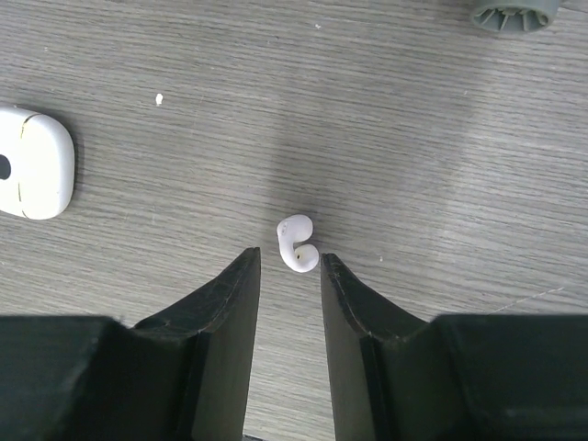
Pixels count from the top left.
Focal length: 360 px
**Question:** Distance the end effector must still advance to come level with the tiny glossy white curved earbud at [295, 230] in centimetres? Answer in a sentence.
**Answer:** In the pointing direction, the distance still to close between the jaws and the tiny glossy white curved earbud at [295, 230] is 2.0 cm.

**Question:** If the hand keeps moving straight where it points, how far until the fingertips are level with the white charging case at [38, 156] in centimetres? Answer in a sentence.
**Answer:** Along the gripper's pointing direction, the white charging case at [38, 156] lies ahead of the fingertips by 4.7 cm.

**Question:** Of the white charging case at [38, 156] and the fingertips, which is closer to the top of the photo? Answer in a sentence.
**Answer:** The white charging case at [38, 156] is closer to the top edge than the fingertips.

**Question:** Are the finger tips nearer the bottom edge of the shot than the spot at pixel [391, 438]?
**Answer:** No.

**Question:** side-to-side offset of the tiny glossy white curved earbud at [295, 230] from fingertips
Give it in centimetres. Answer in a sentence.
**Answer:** The sideways correction needed to align the end effector with the tiny glossy white curved earbud at [295, 230] is 0.3 cm right.

